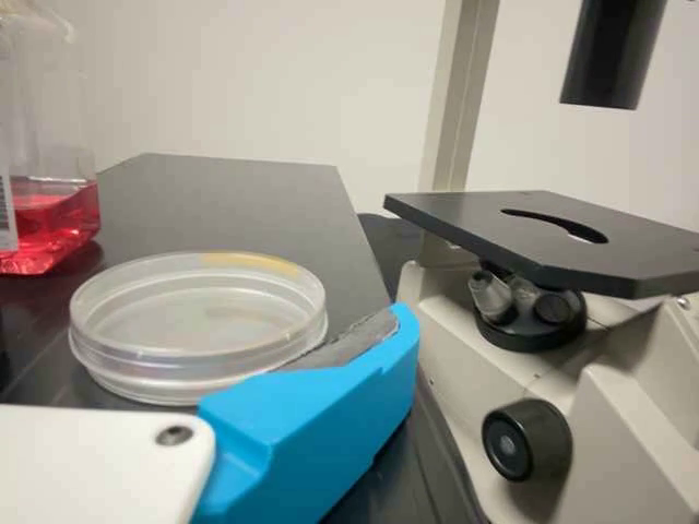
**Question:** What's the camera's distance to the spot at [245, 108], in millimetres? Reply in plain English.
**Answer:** Measured from the camera, the spot at [245, 108] is 1102 millimetres away.

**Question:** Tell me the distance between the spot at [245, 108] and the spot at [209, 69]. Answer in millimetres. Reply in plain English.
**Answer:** The spot at [245, 108] and the spot at [209, 69] are 110 millimetres apart.

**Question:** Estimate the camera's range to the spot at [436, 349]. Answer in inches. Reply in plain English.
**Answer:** The spot at [436, 349] sits 17.9 inches from the camera.

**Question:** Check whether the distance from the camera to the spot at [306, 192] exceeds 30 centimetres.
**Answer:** yep

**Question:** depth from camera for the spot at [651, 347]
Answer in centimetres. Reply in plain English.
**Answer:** In this image, the depth of the spot at [651, 347] is roughly 28.2 centimetres.

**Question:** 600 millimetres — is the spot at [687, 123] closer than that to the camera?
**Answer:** nope

